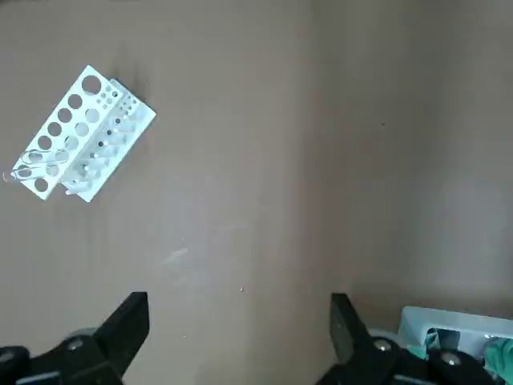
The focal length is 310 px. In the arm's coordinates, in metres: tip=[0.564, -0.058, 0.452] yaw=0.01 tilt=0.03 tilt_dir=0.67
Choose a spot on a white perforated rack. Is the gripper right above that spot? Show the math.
White perforated rack: at (98, 119)
Where the gripper would land: (252, 197)
Gap right in the image ≈ -0.242 m
Gap up in the image ≈ 0.137 m
Image right, in the arm's axes = (cos(yaw), sin(yaw)) = (cos(0.01), sin(0.01)) = (1.000, 0.010)
Image up, in the arm's axes = (-sin(yaw), cos(yaw)) = (-0.010, 1.000)
Move = gap right × image right + gap up × image up = -0.242 × (1.000, 0.010) + 0.137 × (-0.010, 1.000) = (-0.243, 0.135) m
New position = tip + move = (0.564, -0.058) + (-0.243, 0.135) = (0.321, 0.077) m
Distance to move = √((-0.243)² + 0.135²) = 0.278 m
Lined up (within 0.02 m)? 0.278 ≥ 0.02, so no
